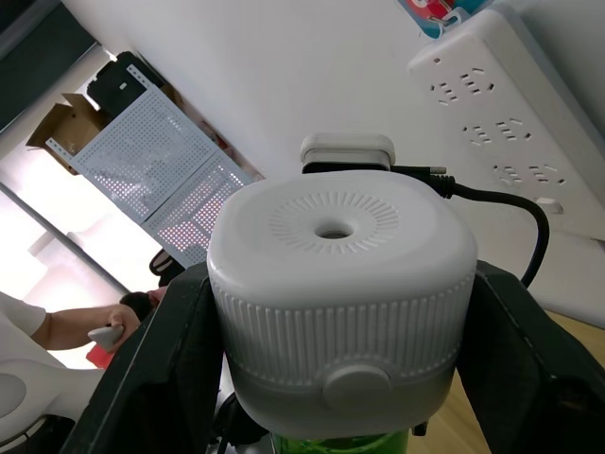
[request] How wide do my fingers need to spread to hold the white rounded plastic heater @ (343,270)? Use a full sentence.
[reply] From the image, the width of the white rounded plastic heater @ (343,270) is estimated at 1.9 in.
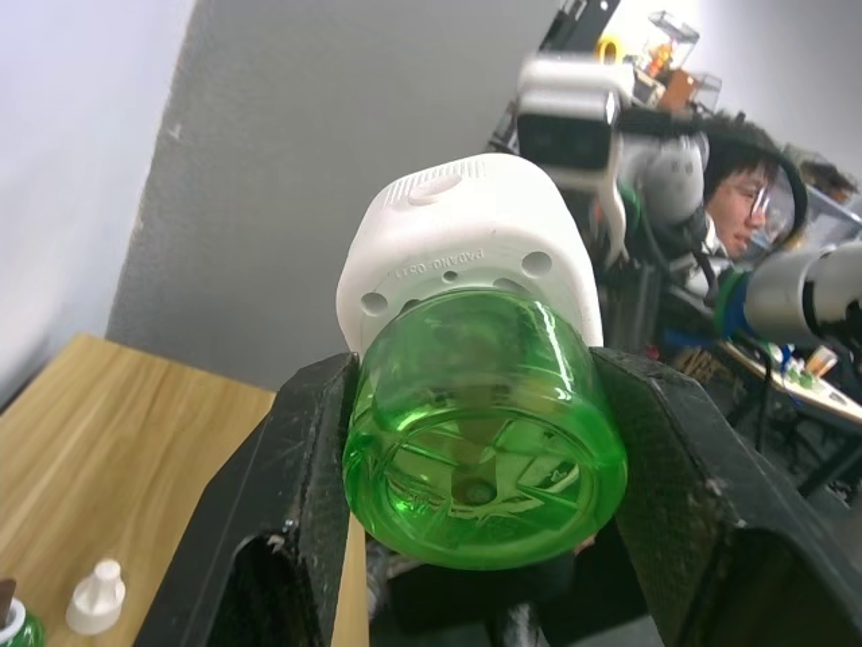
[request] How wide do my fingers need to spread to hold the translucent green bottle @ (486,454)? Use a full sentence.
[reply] From the image, the width of the translucent green bottle @ (486,454) is estimated at 1.5 in.
